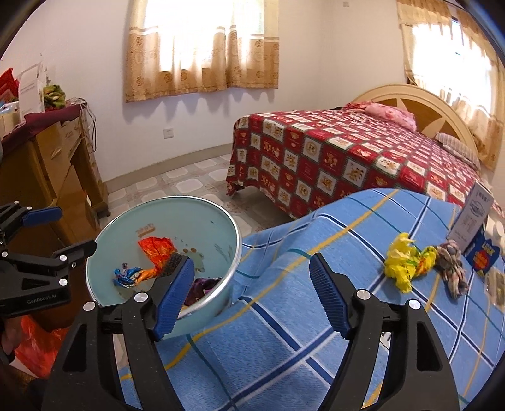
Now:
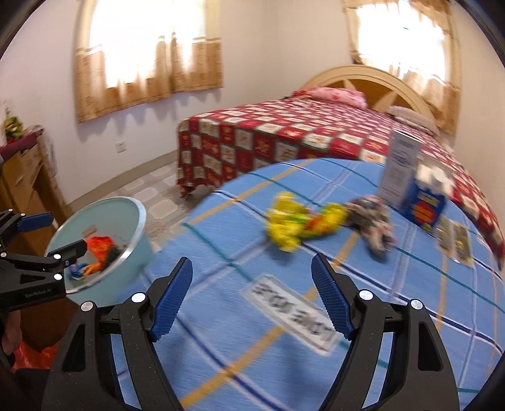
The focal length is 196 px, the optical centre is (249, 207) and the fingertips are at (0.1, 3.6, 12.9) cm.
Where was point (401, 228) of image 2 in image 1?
[467, 273]
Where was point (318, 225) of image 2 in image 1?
[421, 268]
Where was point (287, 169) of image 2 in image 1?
[382, 200]
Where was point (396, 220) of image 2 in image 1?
[464, 265]
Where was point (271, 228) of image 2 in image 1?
[396, 270]
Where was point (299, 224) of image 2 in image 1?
[414, 267]
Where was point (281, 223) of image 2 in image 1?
[403, 266]
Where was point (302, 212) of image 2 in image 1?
[415, 255]
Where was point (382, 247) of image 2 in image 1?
[458, 290]
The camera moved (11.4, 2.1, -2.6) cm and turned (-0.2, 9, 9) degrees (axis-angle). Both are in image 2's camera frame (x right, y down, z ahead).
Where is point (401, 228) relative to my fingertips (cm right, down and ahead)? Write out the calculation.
Same point in image 1: (467, 273)
Lens distortion: too large to triangulate
Estimated depth: about 23.2 cm
Right of the camera: about 23.2 cm
Down from the camera: about 3.2 cm
From the fingertips = (right, down, depth) - fingertips = (23.2, 3.2, 23.2) - (0.1, 3.6, 12.9) = (23.1, -0.4, 10.3) cm
Between the fingers? no
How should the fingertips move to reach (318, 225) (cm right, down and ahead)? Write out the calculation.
Same point in image 1: (421, 268)
Lens distortion: too large to triangulate
Estimated depth: about 22.2 cm
Right of the camera: about 8.2 cm
Down from the camera: about 2.2 cm
From the fingertips = (right, down, depth) - fingertips = (8.2, 2.2, 22.2) - (0.1, 3.6, 12.9) = (8.1, -1.4, 9.3) cm
Between the fingers? no
